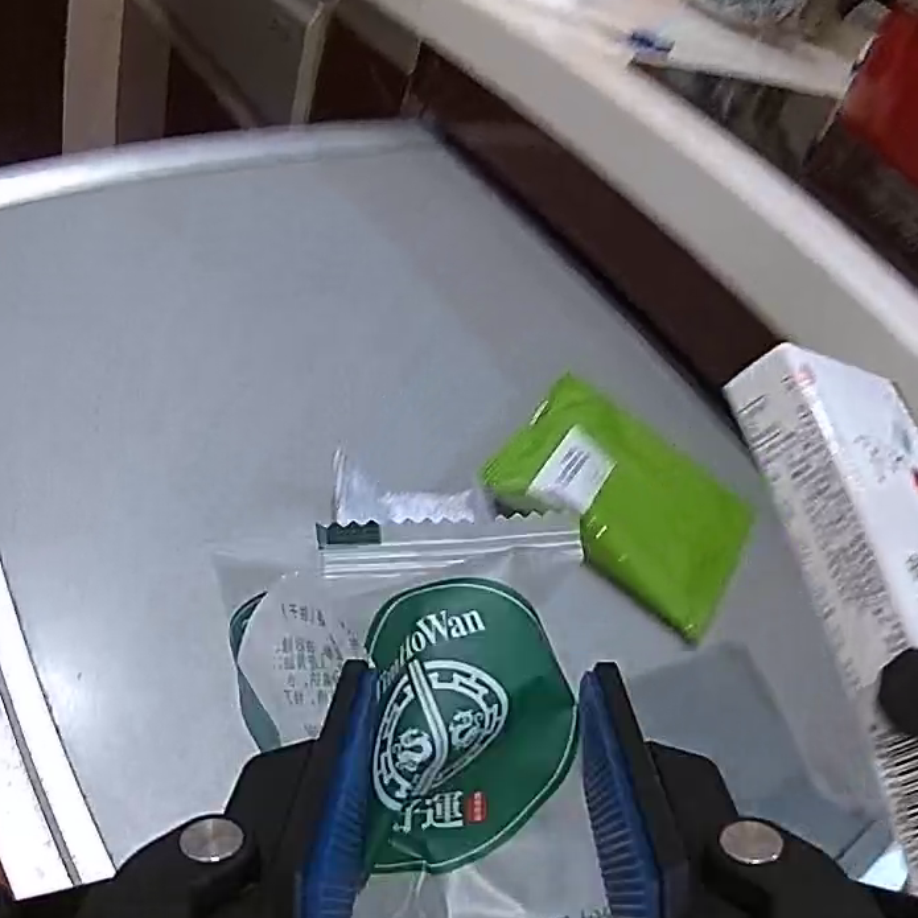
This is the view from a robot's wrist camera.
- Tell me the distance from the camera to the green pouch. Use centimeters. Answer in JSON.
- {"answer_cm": 33.8}
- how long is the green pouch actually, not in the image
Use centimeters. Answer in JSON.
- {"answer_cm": 11.2}
